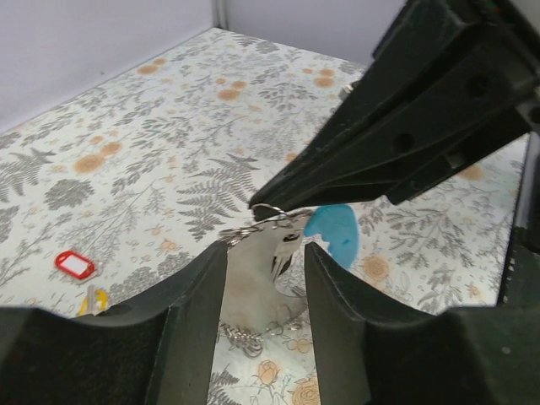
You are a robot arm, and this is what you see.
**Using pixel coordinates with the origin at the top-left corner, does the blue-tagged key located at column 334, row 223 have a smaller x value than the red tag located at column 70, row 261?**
no

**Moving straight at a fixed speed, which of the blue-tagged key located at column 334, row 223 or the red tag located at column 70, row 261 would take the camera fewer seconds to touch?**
the blue-tagged key

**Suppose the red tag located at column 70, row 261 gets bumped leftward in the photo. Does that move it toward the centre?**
no

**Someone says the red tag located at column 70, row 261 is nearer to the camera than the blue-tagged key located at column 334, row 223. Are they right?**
no

